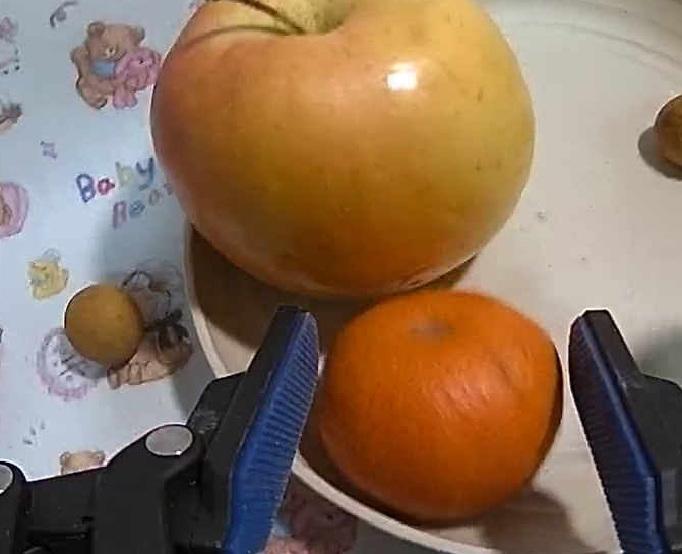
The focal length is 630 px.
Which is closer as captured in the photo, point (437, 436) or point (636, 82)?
point (437, 436)

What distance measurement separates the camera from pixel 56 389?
0.580 ft

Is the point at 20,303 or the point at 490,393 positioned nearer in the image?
the point at 490,393

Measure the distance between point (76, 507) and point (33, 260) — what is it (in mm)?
147

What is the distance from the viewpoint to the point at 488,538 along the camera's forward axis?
11.9cm

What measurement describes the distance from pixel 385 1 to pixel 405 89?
2.4 centimetres

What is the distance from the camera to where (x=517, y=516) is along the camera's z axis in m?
0.128

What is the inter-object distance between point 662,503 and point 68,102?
0.197m

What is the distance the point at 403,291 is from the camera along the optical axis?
0.147 metres

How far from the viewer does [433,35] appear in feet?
0.383

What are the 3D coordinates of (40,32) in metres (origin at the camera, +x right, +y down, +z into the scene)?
(-0.095, -0.069, 0.166)

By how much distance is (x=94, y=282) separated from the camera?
0.194 metres

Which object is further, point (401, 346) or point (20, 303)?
point (20, 303)

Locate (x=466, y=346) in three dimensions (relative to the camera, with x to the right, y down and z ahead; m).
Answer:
(0.023, 0.013, 0.115)

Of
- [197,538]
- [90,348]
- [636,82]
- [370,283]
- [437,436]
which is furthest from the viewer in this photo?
[636,82]

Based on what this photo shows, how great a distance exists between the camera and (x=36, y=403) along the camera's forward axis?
0.176 m

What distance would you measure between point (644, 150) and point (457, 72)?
0.309 feet

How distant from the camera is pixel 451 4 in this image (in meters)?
0.122

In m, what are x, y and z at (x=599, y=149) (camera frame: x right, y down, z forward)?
(0.080, -0.038, 0.179)

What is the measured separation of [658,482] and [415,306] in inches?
2.56

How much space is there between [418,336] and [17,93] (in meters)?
0.150

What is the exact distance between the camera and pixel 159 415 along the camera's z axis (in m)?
0.168

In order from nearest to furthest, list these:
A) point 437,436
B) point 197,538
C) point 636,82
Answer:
point 197,538, point 437,436, point 636,82
